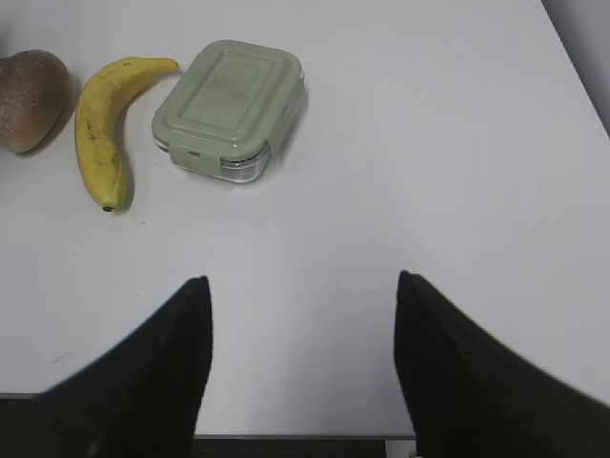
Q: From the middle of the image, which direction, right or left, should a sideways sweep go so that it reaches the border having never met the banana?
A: right
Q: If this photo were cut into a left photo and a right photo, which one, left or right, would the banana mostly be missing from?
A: right
